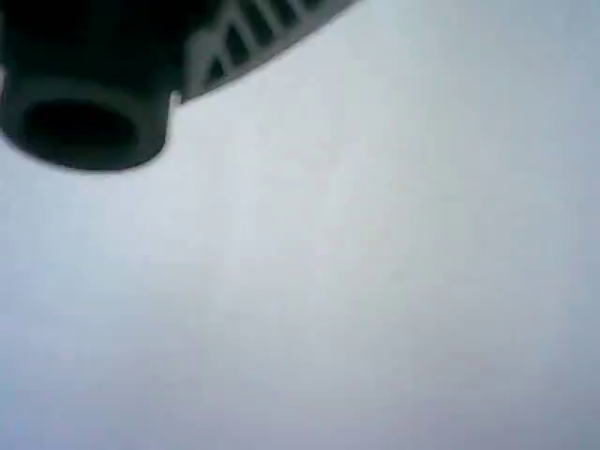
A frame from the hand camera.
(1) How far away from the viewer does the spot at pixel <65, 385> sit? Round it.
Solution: 22 cm
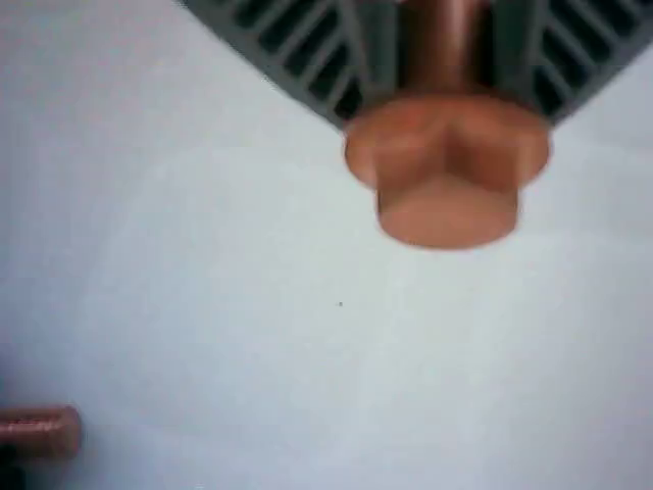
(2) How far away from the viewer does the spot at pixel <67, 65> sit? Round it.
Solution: 18 cm
